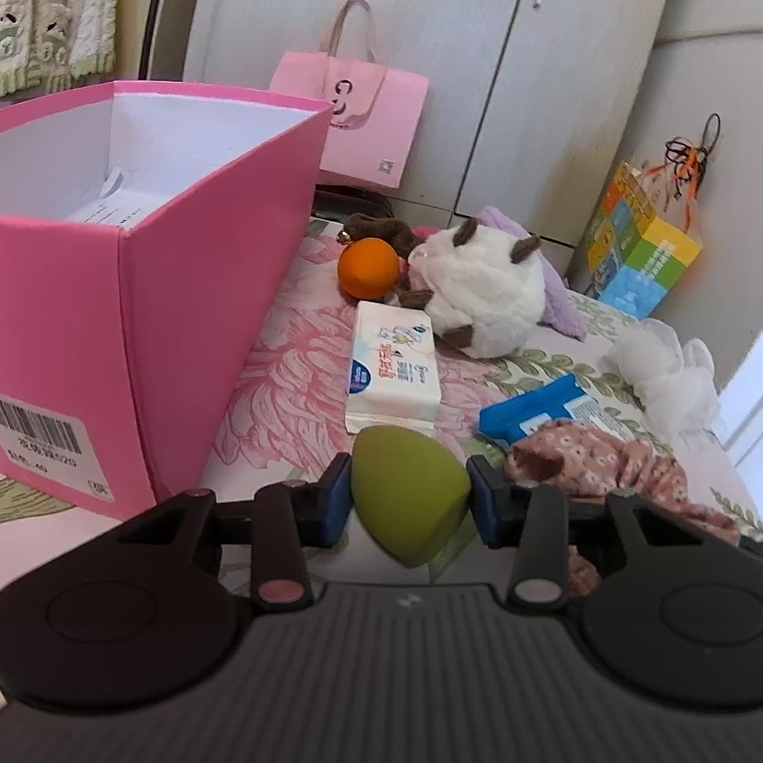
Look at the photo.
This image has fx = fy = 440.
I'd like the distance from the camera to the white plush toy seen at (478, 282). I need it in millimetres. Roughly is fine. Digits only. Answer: 229
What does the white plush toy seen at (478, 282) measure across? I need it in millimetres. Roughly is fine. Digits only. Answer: 81
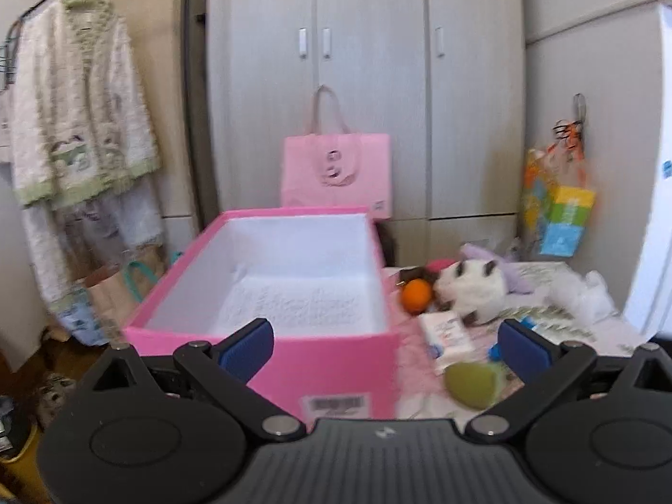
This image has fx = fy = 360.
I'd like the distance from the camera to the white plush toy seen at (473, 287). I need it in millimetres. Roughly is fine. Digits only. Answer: 391
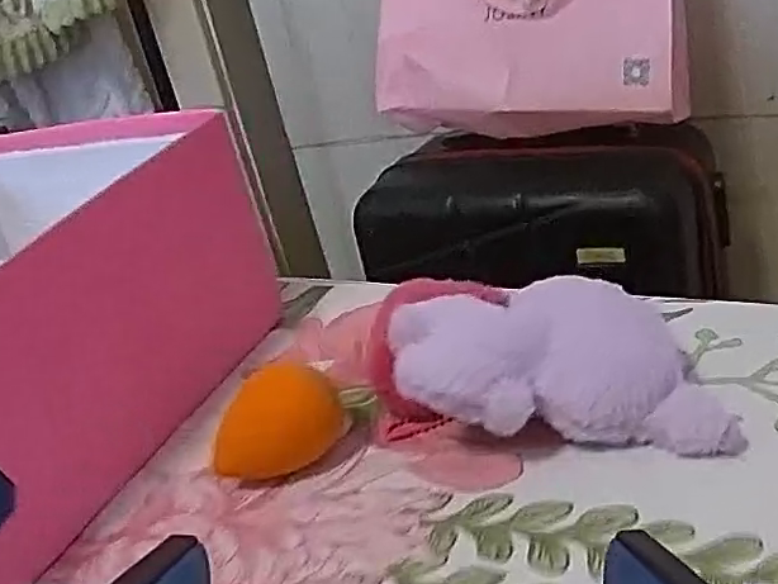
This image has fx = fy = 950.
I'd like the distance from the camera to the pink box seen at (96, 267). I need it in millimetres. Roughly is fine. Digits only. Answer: 355
